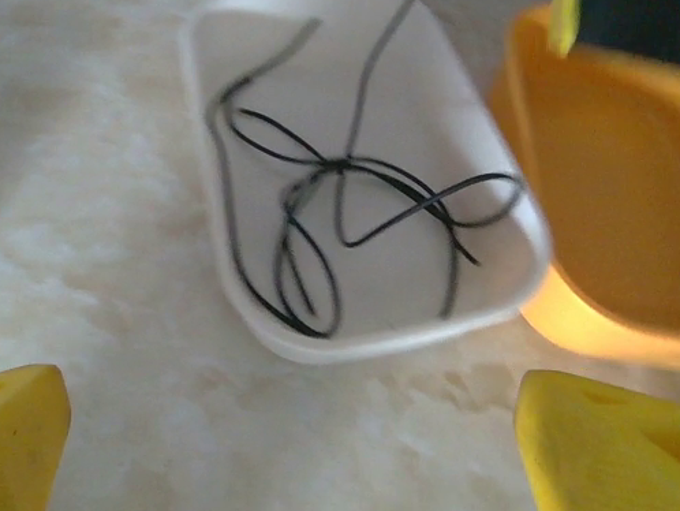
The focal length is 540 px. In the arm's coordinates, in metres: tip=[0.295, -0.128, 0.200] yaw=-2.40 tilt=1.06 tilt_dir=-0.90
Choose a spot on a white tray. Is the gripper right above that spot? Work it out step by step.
White tray: at (428, 123)
Going straight down, the gripper lands at: (235, 499)
Error right in the picture ≈ 0.113 m
Error up in the picture ≈ 0.219 m
Picture right, in the arm's axes = (cos(yaw), sin(yaw)) = (cos(-2.40), sin(-2.40)) = (-0.737, -0.675)
Picture up, in the arm's axes = (-sin(yaw), cos(yaw)) = (0.675, -0.737)
Move = error right · picture right + error up · picture up = 0.113 · (-0.737, -0.675) + 0.219 · (0.675, -0.737) = (0.065, -0.238) m
New position = tip + move = (0.295, -0.128) + (0.065, -0.238) = (0.360, -0.366) m
Length of the move = √(0.065² + (-0.238)²) = 0.247 m
Lined up (within 0.02 m)? 0.247 ≥ 0.02, so no
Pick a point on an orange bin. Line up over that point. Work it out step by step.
Orange bin: at (619, 140)
Going straight down, the gripper lands at: (235, 499)
Error right in the picture ≈ 0.268 m
Error up in the picture ≈ 0.237 m
Picture right, in the arm's axes = (cos(yaw), sin(yaw)) = (cos(-2.40), sin(-2.40)) = (-0.737, -0.675)
Picture up, in the arm's axes = (-sin(yaw), cos(yaw)) = (0.675, -0.737)
Move = error right · picture right + error up · picture up = 0.268 · (-0.737, -0.675) + 0.237 · (0.675, -0.737) = (-0.038, -0.356) m
New position = tip + move = (0.295, -0.128) + (-0.038, -0.356) = (0.257, -0.484) m
Length of the move = √((-0.038)² + (-0.356)²) = 0.358 m
Lined up before the move (within 0.02 m)? 0.358 ≥ 0.02, so no
